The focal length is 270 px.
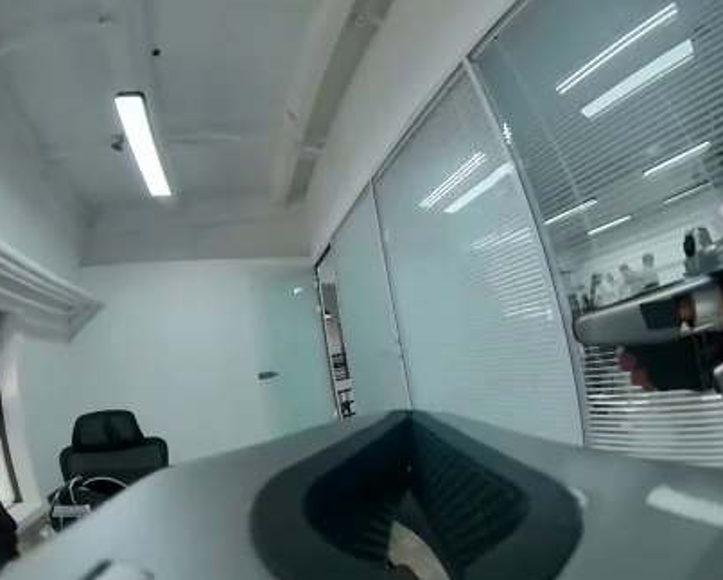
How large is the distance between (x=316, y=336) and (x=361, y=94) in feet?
8.608

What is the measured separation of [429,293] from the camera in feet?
4.399

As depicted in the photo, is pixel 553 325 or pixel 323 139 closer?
pixel 553 325

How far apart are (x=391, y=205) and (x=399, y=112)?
0.581 m

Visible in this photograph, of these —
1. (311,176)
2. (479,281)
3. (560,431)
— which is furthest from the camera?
(311,176)

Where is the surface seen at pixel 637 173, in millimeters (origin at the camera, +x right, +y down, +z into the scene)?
(712, -314, 453)

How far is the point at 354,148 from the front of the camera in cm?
207.4

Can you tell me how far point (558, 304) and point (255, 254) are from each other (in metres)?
3.277

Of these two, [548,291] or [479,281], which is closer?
[548,291]

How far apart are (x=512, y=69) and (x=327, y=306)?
3091 mm

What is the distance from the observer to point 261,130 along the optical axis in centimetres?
250.4

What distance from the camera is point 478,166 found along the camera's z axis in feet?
3.167

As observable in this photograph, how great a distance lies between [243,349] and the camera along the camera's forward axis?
2974mm

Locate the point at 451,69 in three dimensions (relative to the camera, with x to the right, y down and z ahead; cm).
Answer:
(38.3, -104.5, 100.8)

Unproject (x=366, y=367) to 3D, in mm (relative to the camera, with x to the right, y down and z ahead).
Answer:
(35, 632, 2181)

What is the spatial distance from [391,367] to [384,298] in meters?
0.464

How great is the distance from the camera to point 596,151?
547 millimetres

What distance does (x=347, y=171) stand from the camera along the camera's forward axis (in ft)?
7.349

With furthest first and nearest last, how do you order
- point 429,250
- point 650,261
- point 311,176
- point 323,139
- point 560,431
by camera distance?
point 311,176, point 323,139, point 429,250, point 560,431, point 650,261

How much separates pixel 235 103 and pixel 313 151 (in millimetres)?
871

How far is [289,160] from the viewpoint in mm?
2847

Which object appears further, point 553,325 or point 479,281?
point 479,281

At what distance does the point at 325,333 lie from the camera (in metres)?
3.395
